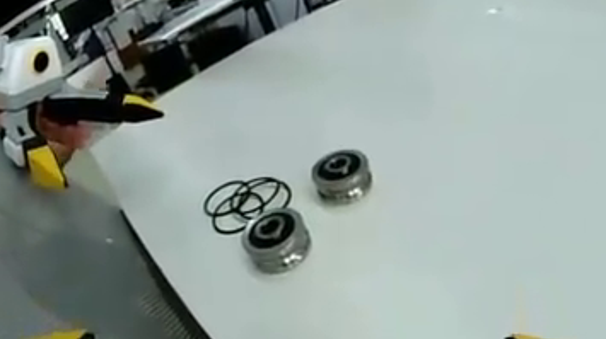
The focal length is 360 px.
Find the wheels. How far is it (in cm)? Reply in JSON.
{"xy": [275, 241], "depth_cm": 21.1}
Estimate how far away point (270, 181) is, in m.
0.300
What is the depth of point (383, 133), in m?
0.303
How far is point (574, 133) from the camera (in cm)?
21.9
